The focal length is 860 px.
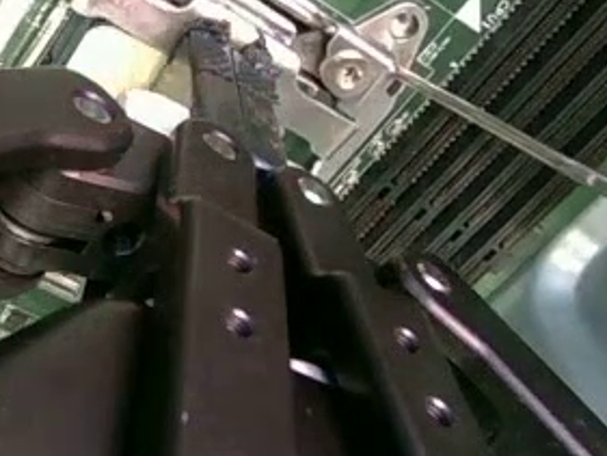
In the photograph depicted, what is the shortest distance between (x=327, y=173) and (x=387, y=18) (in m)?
0.035

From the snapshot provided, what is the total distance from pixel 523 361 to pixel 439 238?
0.076 metres

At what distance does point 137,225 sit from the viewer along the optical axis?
114 mm

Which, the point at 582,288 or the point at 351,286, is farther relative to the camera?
the point at 582,288

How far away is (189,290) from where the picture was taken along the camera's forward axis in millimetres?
84

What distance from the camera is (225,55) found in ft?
0.487

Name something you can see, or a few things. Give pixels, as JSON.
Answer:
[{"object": "thin locking lever", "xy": [508, 135]}]

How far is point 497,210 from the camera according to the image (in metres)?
0.193

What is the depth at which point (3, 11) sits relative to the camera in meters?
0.146

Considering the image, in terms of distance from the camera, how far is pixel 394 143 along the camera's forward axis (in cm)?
18.0

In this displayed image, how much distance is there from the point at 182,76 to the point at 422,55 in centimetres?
4.9

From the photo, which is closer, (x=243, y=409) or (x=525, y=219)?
(x=243, y=409)

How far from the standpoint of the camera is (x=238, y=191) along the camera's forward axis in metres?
0.112

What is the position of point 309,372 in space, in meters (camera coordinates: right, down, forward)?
(0.000, 0.016, 0.099)

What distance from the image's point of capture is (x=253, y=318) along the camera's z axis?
8.6cm

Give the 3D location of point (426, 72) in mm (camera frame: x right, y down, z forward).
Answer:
(23, -31, 172)

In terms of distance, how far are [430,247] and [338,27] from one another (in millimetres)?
58

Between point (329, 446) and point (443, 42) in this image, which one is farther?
point (443, 42)
